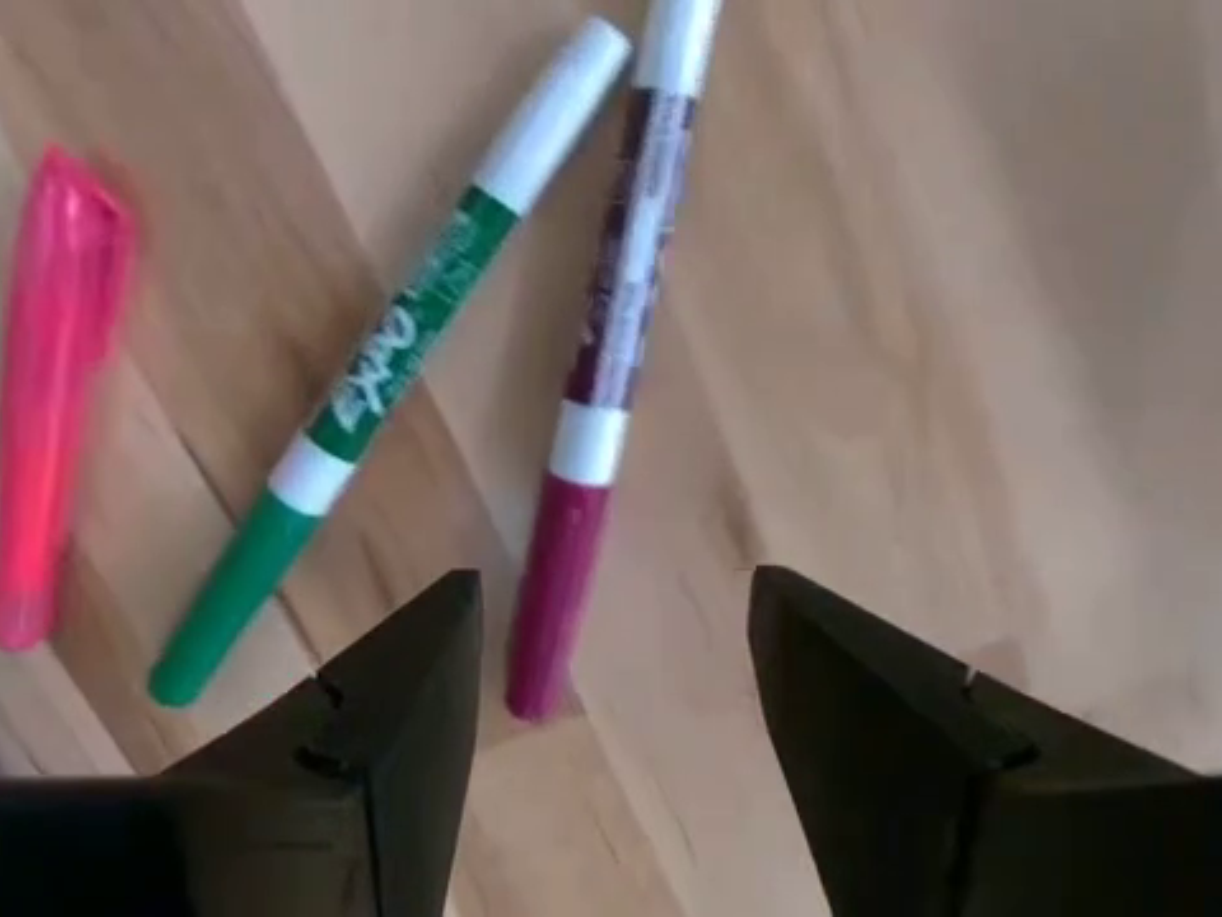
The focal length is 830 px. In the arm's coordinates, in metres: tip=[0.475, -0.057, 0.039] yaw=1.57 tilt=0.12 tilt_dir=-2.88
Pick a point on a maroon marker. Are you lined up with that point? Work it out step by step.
Maroon marker: pixel (609, 360)
Where the gripper would land: (614, 518)
Error right in the picture ≈ -0.001 m
Error up in the picture ≈ 0.028 m
Picture right, in the arm's axes = (cos(yaw), sin(yaw)) = (cos(1.57), sin(1.57)) = (0.001, 1.000)
Picture up, in the arm's axes = (-sin(yaw), cos(yaw)) = (-1.000, 0.001)
Move = error right × picture right + error up × picture up = -0.001 × (0.001, 1.000) + 0.028 × (-1.000, 0.001) = (-0.028, -0.001) m
Target = tip + move = (0.475, -0.057) + (-0.028, -0.001) = (0.447, -0.058) m
Distance to move = √((-0.028)² + (-0.001)²) = 0.028 m
Lined up (within 0.02 m)? 0.028 ≥ 0.02, so no
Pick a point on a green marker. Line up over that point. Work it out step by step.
Green marker: pixel (385, 383)
Where the gripper would land: (614, 518)
Error right in the picture ≈ -0.037 m
Error up in the picture ≈ 0.024 m
Picture right, in the arm's axes = (cos(yaw), sin(yaw)) = (cos(1.57), sin(1.57)) = (0.001, 1.000)
Picture up, in the arm's axes = (-sin(yaw), cos(yaw)) = (-1.000, 0.001)
Move = error right × picture right + error up × picture up = -0.037 × (0.001, 1.000) + 0.024 × (-1.000, 0.001) = (-0.024, -0.037) m
Target = tip + move = (0.475, -0.057) + (-0.024, -0.037) = (0.451, -0.094) m
Distance to move = √((-0.024)² + (-0.037)²) = 0.044 m
Lined up before moving (within 0.02 m)? 0.044 ≥ 0.02, so no
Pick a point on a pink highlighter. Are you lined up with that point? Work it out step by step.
Pink highlighter: pixel (52, 383)
Where the gripper would land: (614, 518)
Error right in the picture ≈ -0.092 m
Error up in the picture ≈ 0.024 m
Picture right, in the arm's axes = (cos(yaw), sin(yaw)) = (cos(1.57), sin(1.57)) = (0.001, 1.000)
Picture up, in the arm's axes = (-sin(yaw), cos(yaw)) = (-1.000, 0.001)
Move = error right × picture right + error up × picture up = -0.092 × (0.001, 1.000) + 0.024 × (-1.000, 0.001) = (-0.024, -0.092) m
Target = tip + move = (0.475, -0.057) + (-0.024, -0.092) = (0.451, -0.149) m
Distance to move = √((-0.024)² + (-0.092)²) = 0.095 m
Lined up (within 0.02 m)? 0.095 ≥ 0.02, so no
